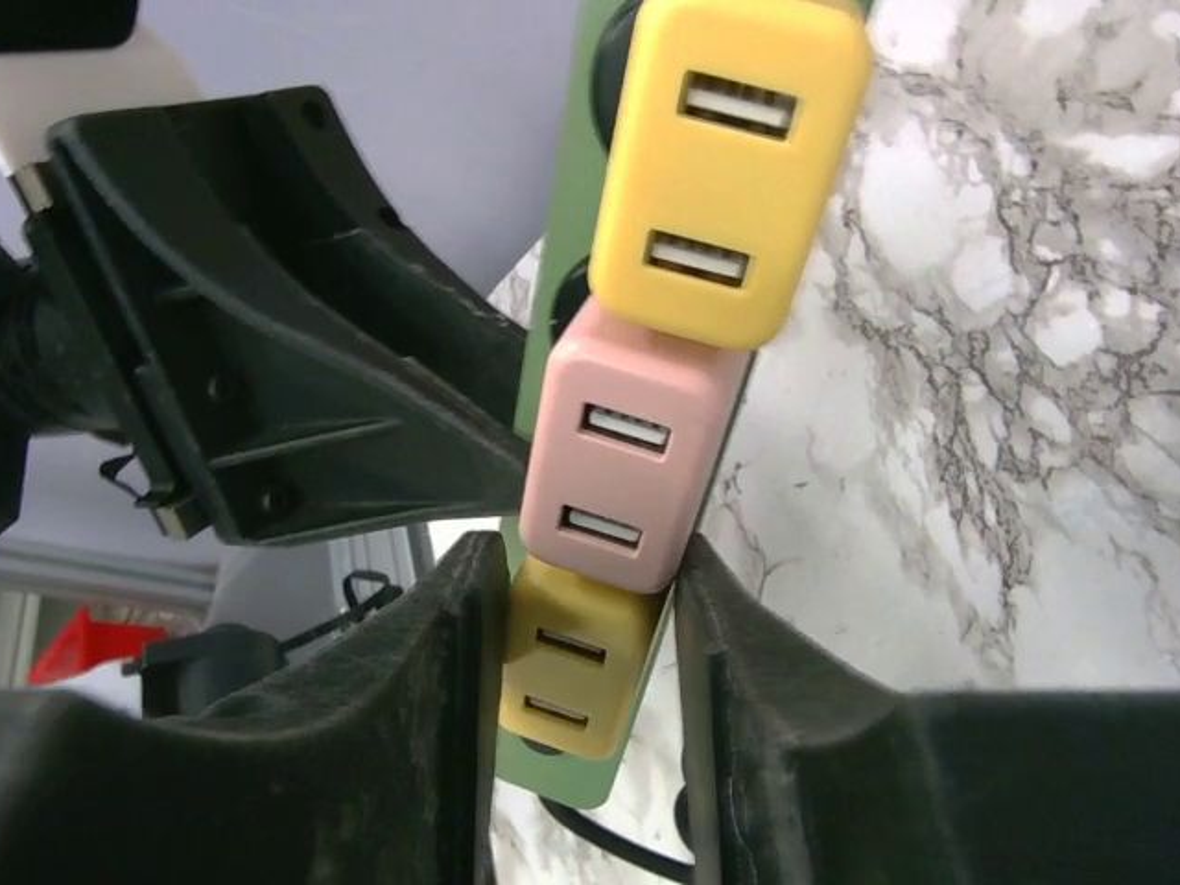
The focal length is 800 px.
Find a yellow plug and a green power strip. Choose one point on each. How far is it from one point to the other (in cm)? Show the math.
Yellow plug: pixel (747, 69), depth: about 8.5 cm
Green power strip: pixel (566, 778), depth: about 23.2 cm
Offset in the image plane: about 14.0 cm
Depth offset = 23.2 - 8.5 = 14.7 cm
Distance = sqrt(offset in the image plane^2 + depth offset^2) = sqrt(14.0^2 + 14.7^2) = 20.3 cm
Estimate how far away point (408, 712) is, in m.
0.076
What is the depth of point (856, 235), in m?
0.367
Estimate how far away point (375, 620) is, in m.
0.100
